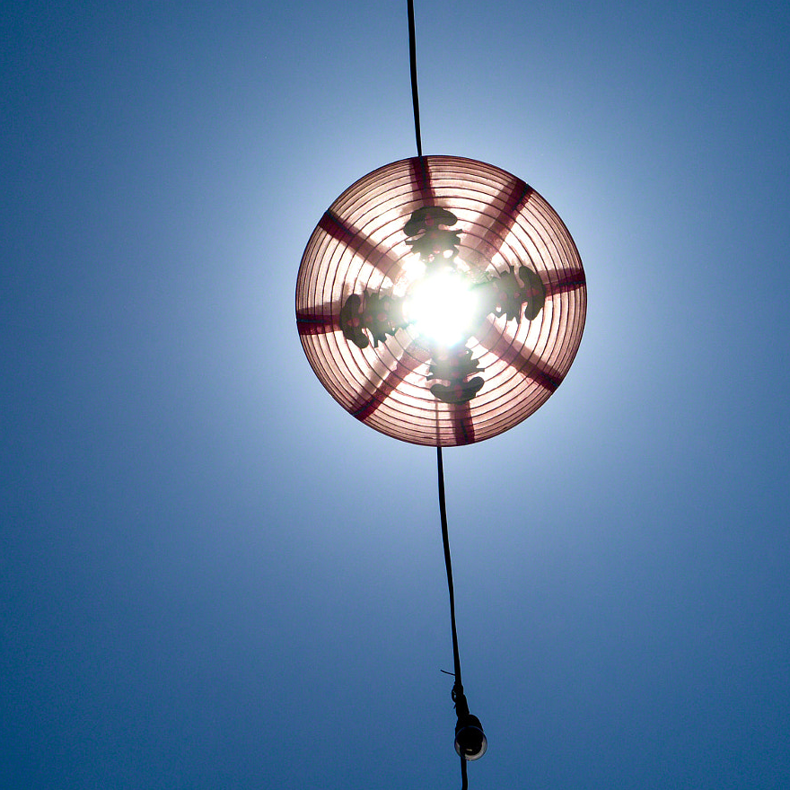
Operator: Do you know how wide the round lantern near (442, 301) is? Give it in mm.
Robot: 360 millimeters
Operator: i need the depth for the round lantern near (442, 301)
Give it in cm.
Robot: 81.7 centimeters
